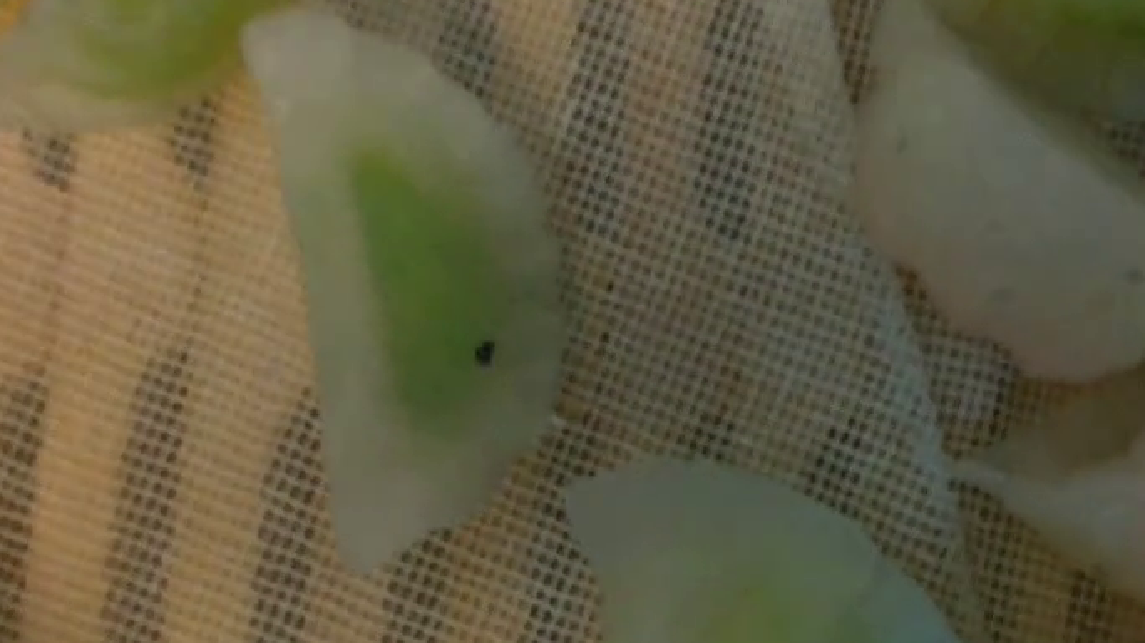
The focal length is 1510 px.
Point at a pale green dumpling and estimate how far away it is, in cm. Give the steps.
Location: (427, 246)
Edge pixels: (381, 36), (471, 517)
Span in pixels = √((471 − 381)² + (517 − 36)²) = 489 px
True span ≈ 4.5 cm
Distance = focal length × true span ÷ span in pixels = 1510 × 4.5 ÷ 489 = 13.9 cm
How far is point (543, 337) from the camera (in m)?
0.14
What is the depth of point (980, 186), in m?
0.14
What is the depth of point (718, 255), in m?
0.15
